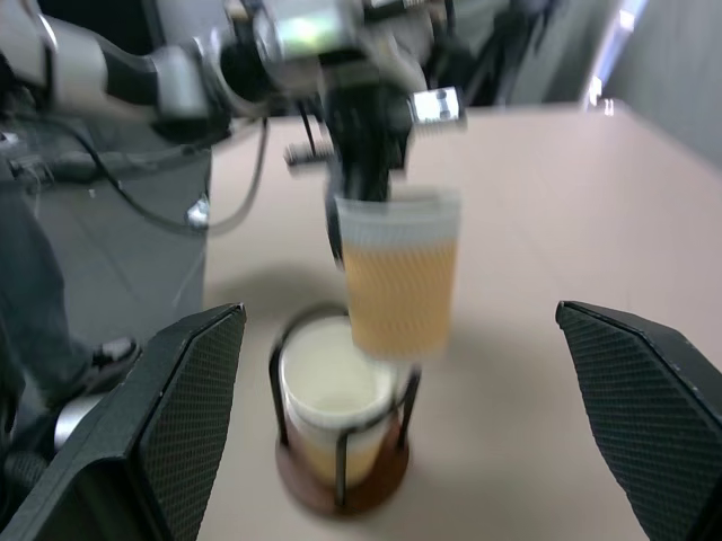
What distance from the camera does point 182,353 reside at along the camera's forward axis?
0.240ft

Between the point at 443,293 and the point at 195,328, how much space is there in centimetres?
17.6

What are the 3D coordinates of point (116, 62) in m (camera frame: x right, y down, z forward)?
(-0.182, -0.159, 0.336)

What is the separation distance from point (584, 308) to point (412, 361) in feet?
0.517

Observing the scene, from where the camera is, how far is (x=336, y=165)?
0.863ft

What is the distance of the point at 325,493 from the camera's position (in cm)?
31.3

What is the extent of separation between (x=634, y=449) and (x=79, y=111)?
39.2 cm

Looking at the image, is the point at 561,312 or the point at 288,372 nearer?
the point at 561,312

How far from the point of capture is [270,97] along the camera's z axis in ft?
1.150

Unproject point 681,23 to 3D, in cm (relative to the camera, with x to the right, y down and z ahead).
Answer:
(75.7, -57.4, 101.8)

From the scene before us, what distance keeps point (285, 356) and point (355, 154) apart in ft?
0.400

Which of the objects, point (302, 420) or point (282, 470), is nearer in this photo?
point (302, 420)

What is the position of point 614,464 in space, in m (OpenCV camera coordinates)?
(0.049, 0.037, 0.083)

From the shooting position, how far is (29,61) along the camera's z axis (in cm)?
29.4

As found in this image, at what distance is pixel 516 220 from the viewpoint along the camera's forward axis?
0.557m

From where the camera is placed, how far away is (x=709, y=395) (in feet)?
0.208

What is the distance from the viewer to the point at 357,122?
23.9 centimetres

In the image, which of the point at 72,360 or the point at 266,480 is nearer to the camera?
the point at 266,480

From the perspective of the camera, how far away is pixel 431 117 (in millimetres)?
231

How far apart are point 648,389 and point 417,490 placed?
287 mm

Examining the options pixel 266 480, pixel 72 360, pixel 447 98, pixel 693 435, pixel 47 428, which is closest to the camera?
pixel 693 435

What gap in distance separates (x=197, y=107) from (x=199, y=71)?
1.07 inches

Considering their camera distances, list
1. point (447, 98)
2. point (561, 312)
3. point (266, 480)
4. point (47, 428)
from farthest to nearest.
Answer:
point (47, 428) > point (266, 480) > point (447, 98) > point (561, 312)
